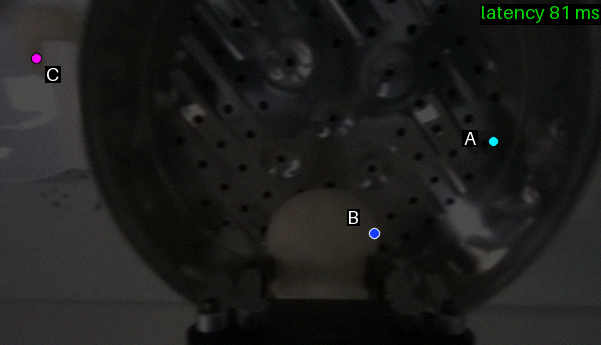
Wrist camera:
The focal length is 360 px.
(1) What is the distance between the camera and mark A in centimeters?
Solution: around 27.7 centimetres
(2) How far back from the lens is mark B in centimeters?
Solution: around 23.6 centimetres
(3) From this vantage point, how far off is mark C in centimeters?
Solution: around 39.6 centimetres
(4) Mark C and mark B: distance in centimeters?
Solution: around 41.1 centimetres
